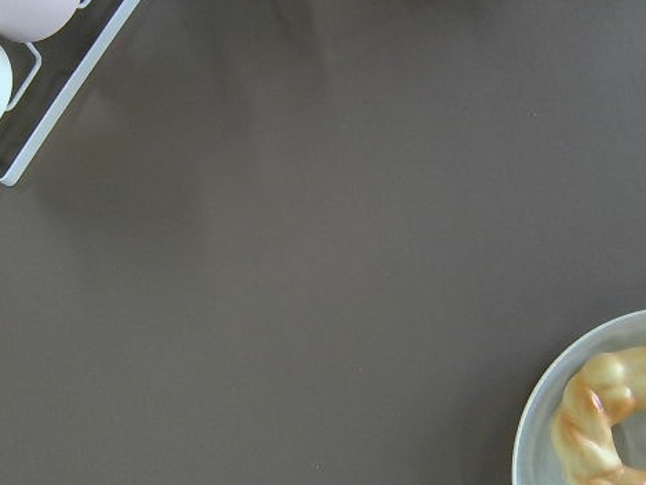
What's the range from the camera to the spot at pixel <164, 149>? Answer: 16.8 inches
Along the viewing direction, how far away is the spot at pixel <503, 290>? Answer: 16.0 inches
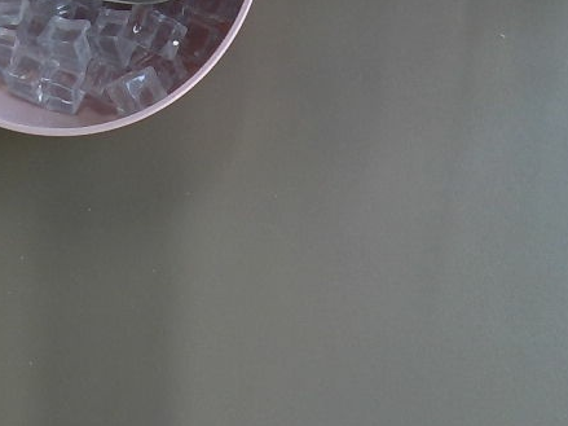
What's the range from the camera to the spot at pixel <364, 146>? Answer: 15.5 inches
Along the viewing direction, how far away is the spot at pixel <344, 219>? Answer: 15.5 inches
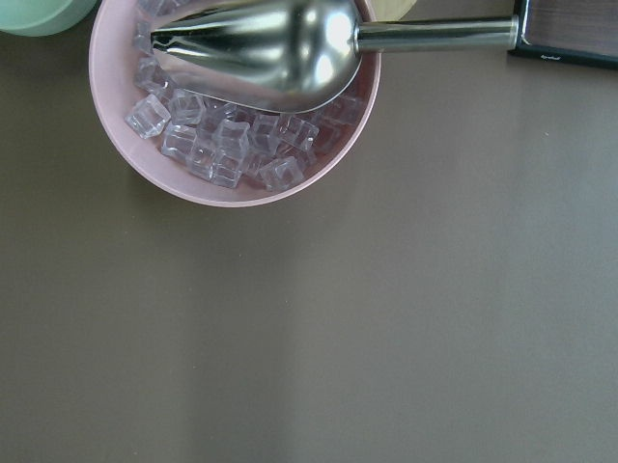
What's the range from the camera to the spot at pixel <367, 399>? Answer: 15.6 inches
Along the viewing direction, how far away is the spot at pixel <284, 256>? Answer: 15.7 inches
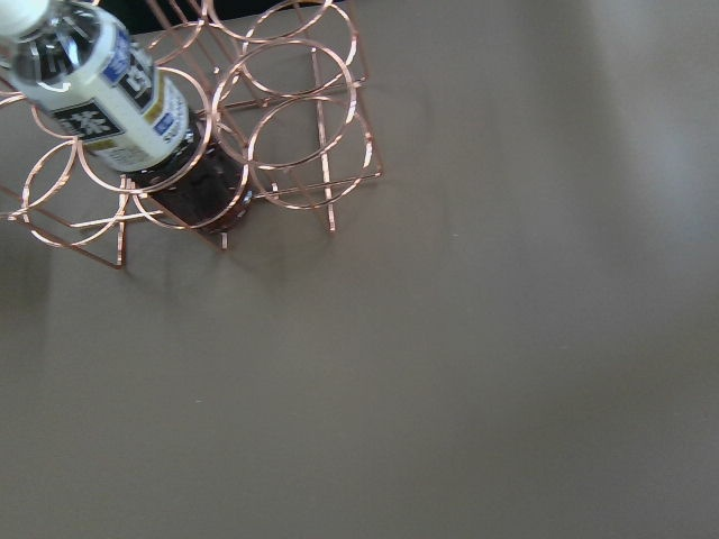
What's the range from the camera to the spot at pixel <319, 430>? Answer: 14.3 inches
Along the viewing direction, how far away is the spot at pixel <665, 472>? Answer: 13.1 inches
